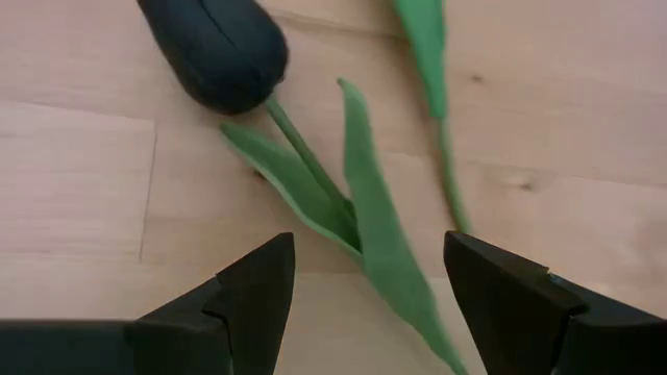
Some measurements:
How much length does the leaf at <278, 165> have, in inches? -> 2.4in
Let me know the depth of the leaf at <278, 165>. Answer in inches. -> 4.8in
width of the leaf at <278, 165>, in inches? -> 0.5in
